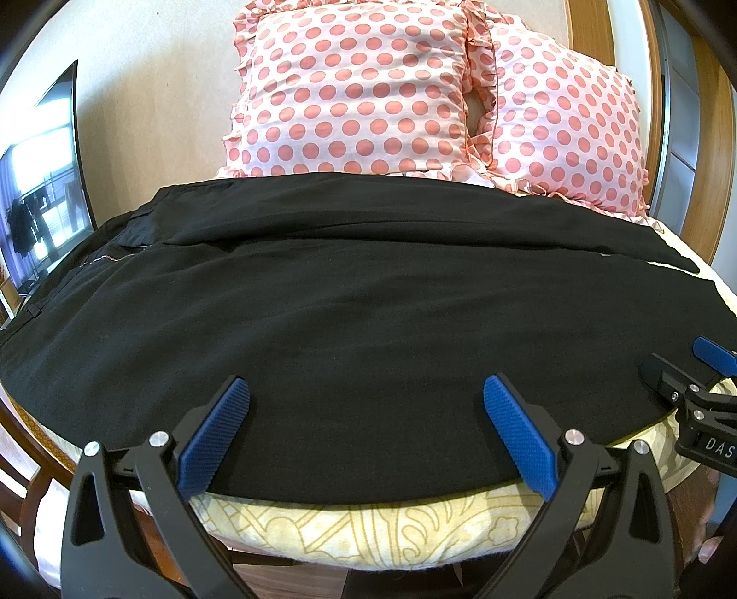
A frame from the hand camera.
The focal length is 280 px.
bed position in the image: (369, 525)
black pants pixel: (350, 314)
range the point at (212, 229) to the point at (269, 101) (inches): 12.8
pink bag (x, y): not in the image
